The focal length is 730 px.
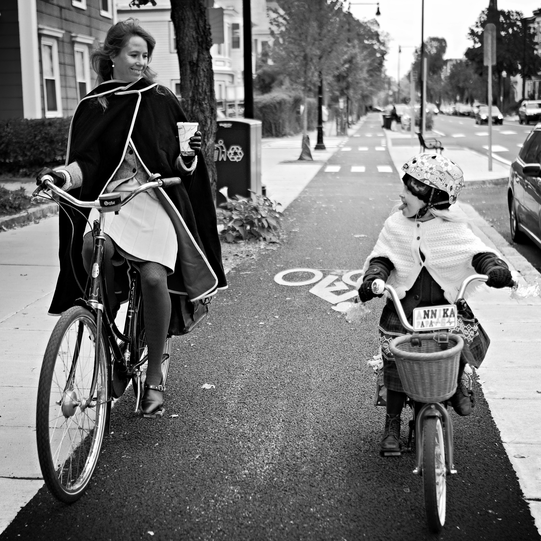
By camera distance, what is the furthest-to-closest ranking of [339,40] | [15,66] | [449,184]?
[339,40]
[15,66]
[449,184]

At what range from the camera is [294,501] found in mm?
3174

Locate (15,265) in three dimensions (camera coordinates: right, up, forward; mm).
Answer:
(-2738, 59, 7879)

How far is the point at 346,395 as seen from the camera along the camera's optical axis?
440 cm

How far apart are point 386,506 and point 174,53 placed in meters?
39.5

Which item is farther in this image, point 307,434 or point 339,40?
point 339,40

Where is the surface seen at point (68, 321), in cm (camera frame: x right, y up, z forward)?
(-83, -21, 303)

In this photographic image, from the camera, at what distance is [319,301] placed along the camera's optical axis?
6621 mm

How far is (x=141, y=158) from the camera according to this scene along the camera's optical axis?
12.2 feet

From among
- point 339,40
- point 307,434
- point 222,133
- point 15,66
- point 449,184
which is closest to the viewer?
point 449,184

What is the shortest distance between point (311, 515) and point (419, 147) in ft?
96.3

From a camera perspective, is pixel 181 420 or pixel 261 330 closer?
pixel 181 420

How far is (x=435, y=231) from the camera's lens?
11.0 ft

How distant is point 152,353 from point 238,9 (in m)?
49.2

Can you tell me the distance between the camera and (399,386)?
3338mm

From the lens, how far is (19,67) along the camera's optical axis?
18.1 metres

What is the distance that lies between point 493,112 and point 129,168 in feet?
217

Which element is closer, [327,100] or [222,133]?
[222,133]

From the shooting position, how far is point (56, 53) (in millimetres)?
19312

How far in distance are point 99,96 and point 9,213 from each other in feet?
24.5

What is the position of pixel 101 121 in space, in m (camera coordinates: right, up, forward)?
(-0.86, 0.75, 3.72)

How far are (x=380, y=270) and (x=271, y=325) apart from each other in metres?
2.70

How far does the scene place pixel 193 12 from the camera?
29.3 feet
